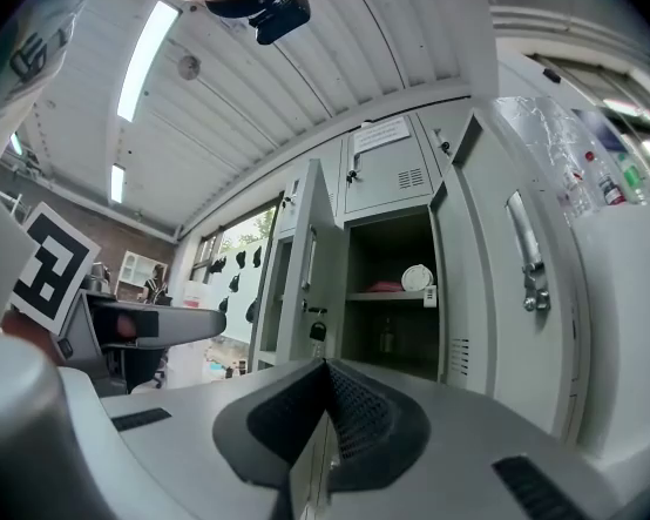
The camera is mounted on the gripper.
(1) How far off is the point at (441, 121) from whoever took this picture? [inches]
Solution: 17.8 in or so.
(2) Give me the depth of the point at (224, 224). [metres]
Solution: 2.913 m from the camera.
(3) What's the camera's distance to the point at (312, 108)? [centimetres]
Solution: 141.3 cm from the camera.
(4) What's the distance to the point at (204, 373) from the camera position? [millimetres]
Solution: 1448 mm.
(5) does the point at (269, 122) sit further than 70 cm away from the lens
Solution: yes
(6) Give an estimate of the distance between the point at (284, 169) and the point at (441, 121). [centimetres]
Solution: Straight line: 166.3 cm.
